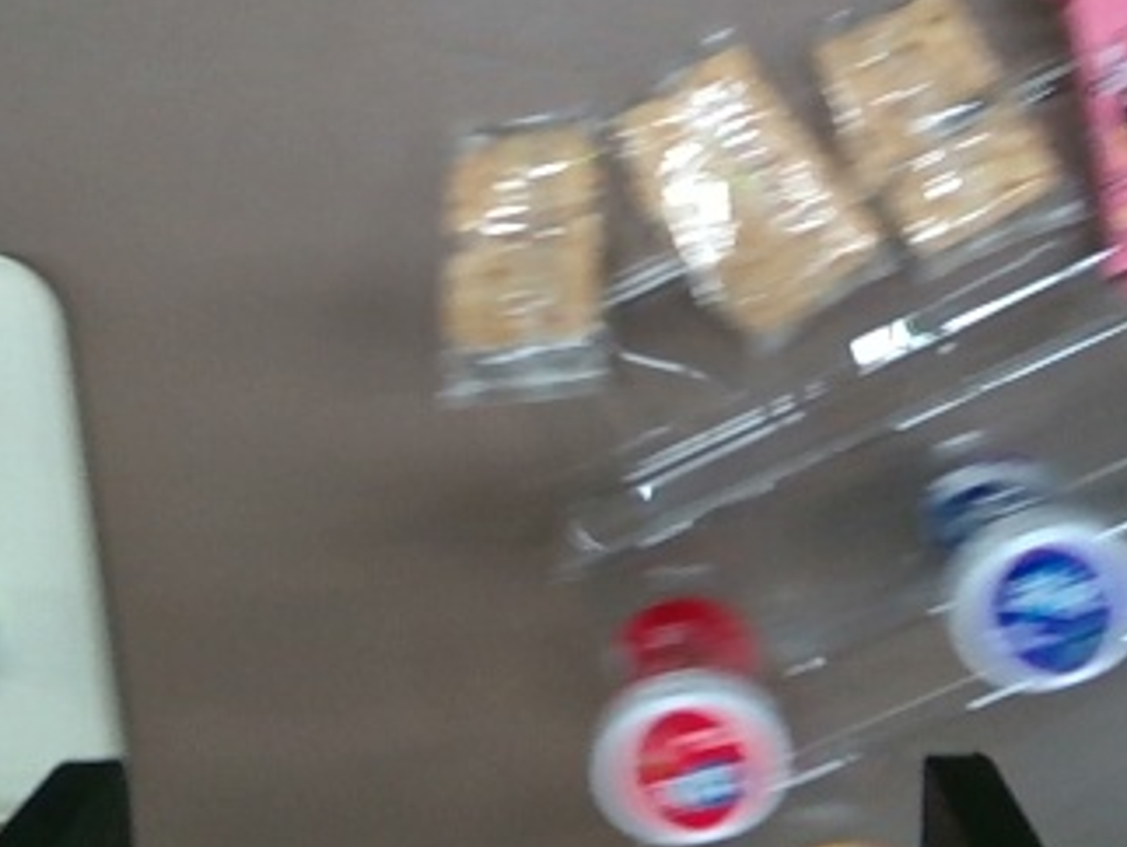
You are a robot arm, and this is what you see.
Which is safer from a crop that removes the top part of the photo, the blue-lid bottle at 1044,600 or the red-lid bottle at 691,747?
=> the red-lid bottle
Between the red-lid bottle at 691,747 and the blue-lid bottle at 1044,600, which has the larger pixel column number, counting from the image's left edge: the red-lid bottle at 691,747 or the blue-lid bottle at 1044,600?
=> the blue-lid bottle
Is the blue-lid bottle at 1044,600's pixel column index in the image higher than the red-lid bottle at 691,747's?
=> yes
